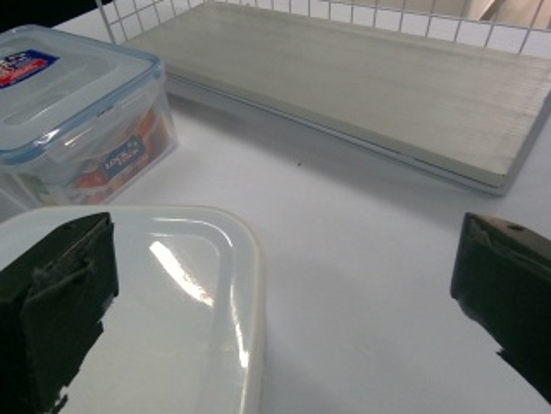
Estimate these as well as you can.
**Which object has the greater depth, the spot at pixel (33, 232) or the lid near (181, 311)?**
The lid near (181, 311) sits farther back.

